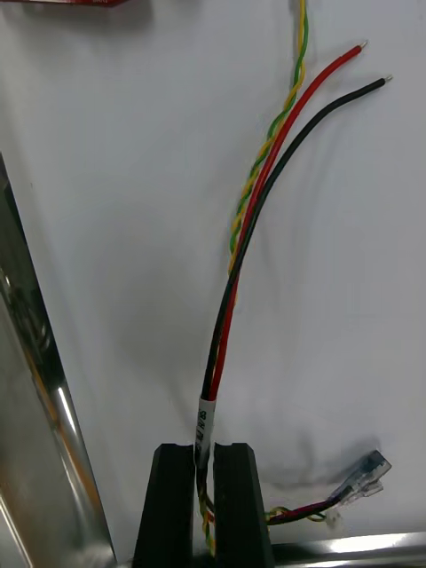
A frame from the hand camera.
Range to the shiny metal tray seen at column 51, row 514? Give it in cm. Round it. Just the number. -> 12
